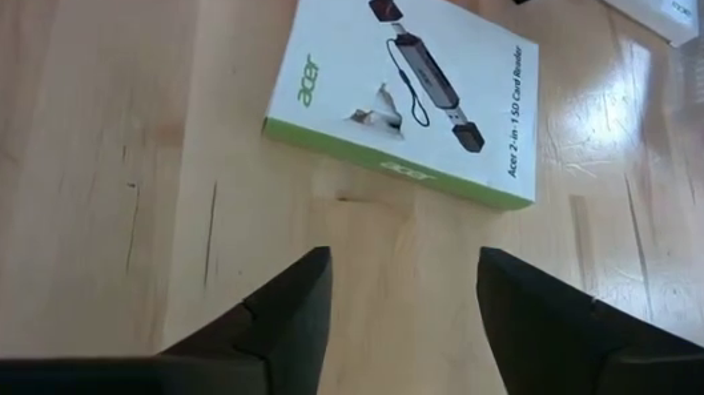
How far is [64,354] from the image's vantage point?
0.414 feet

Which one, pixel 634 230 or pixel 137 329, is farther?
pixel 634 230

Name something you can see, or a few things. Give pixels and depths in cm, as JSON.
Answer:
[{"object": "white box", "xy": [403, 80], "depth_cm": 17.2}]

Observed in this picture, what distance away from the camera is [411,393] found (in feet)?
0.520

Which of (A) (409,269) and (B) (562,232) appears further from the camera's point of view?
(B) (562,232)

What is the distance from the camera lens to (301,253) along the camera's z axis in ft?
0.514

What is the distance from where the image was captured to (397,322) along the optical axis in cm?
16.3

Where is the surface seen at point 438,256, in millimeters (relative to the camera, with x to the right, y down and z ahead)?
(35, 24, 176)

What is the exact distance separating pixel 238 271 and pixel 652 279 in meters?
0.205

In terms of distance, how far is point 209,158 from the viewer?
0.154 metres

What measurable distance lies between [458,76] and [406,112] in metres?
0.034

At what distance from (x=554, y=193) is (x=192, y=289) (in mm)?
166

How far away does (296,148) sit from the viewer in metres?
0.166

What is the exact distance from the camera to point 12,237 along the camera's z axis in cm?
12.9

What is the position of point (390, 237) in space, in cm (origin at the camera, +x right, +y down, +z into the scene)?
(1.5, 1.6, 17.1)

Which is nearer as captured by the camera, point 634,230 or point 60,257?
point 60,257

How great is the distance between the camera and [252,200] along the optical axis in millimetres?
155
